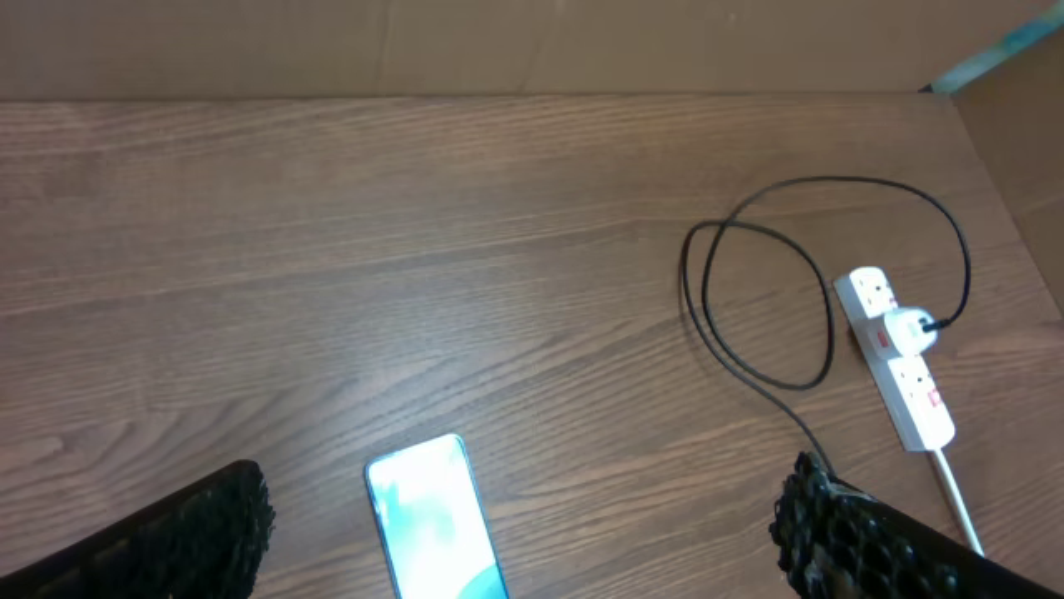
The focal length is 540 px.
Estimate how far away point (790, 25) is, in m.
0.579
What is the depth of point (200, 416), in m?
0.380
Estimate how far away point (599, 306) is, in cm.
51.7
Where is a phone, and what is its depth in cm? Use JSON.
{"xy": [419, 480], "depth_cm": 40.9}
